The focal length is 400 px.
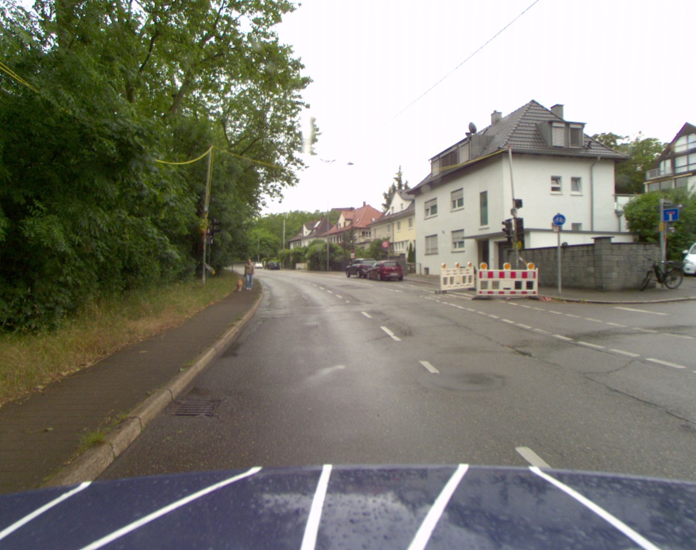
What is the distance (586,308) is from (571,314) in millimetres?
1675

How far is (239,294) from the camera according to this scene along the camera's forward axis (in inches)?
728

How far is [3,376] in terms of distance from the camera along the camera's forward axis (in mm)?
4386

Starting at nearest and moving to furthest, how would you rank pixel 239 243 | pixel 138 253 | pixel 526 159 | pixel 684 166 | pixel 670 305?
pixel 138 253
pixel 670 305
pixel 526 159
pixel 239 243
pixel 684 166

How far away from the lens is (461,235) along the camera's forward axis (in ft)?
95.6

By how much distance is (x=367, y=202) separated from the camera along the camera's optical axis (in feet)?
255

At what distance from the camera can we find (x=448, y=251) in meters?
30.8

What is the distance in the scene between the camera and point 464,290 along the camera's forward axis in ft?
60.8

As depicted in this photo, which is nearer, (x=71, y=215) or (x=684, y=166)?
(x=71, y=215)

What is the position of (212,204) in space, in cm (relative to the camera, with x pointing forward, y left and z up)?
(1568, 546, 278)

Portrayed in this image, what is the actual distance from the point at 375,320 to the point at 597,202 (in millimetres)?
21685

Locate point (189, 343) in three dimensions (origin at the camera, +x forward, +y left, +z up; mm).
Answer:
(7617, 3074, -1309)

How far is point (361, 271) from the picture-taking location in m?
33.4

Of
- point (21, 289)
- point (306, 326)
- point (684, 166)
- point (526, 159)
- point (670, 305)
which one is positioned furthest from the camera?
point (684, 166)

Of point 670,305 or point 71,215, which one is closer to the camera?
point 71,215

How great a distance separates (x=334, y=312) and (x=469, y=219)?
17890 millimetres

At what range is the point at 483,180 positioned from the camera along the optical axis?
26208mm

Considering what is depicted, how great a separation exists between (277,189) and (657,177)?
178 ft

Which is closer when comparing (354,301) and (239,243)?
(354,301)

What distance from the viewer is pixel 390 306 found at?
46.3ft

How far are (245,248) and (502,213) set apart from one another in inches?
659

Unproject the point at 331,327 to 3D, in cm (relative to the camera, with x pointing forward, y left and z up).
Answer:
(1002, 45, -130)

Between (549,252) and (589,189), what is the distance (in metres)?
11.3
